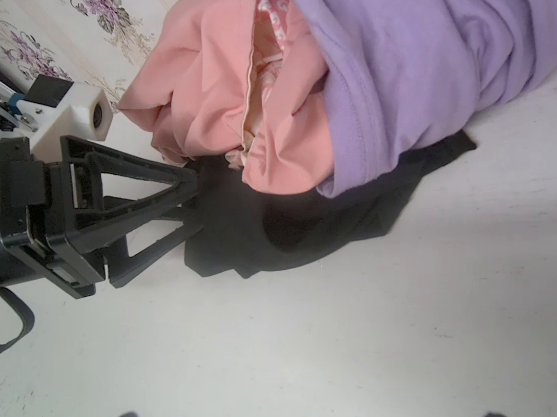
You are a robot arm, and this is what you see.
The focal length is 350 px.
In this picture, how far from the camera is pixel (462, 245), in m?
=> Roughly 0.186 m from the viewpoint.
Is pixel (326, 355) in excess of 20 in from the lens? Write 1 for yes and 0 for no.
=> 0
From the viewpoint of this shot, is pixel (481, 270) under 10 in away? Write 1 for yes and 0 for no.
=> 1
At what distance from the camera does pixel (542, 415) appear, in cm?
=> It's 13.4 cm away.
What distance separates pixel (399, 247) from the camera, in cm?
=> Around 20.8 cm.
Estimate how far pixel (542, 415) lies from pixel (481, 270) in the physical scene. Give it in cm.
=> Roughly 6.6 cm in a straight line.
